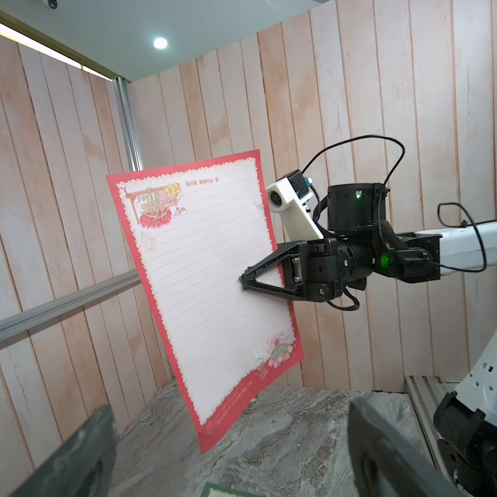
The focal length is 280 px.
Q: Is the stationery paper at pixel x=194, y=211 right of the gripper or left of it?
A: The answer is left.
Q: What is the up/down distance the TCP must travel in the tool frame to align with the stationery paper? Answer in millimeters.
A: Just 6 mm up.
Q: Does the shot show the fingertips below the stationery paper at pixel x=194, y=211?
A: Yes.
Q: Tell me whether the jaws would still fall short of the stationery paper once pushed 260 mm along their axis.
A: no
